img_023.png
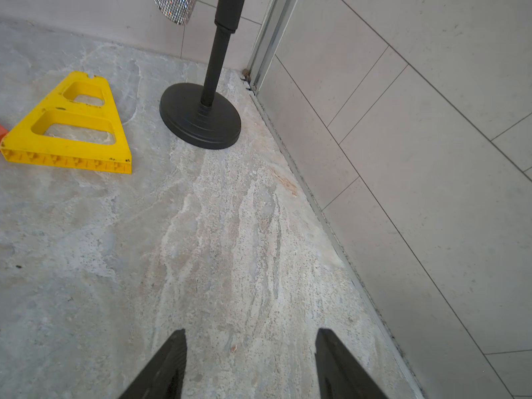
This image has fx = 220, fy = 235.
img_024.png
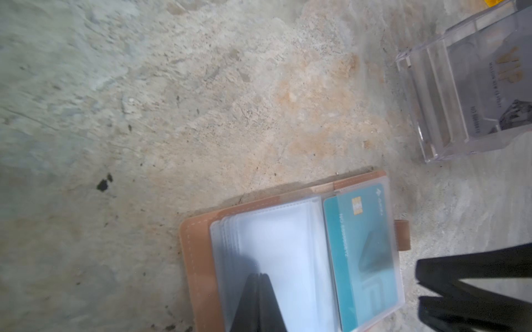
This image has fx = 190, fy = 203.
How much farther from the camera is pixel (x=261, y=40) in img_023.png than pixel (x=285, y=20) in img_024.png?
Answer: 38 centimetres
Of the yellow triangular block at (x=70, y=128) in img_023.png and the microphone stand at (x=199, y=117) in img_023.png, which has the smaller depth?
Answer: The yellow triangular block
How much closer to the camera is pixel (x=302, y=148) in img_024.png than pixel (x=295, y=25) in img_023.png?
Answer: 32 centimetres
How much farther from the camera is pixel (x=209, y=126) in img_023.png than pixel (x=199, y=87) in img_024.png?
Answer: 23 centimetres
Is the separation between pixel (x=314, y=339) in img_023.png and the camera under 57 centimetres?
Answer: Yes
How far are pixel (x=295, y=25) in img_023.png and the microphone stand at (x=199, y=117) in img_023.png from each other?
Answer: 27 centimetres
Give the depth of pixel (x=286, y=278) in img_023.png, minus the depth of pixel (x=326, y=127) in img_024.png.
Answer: 12 centimetres
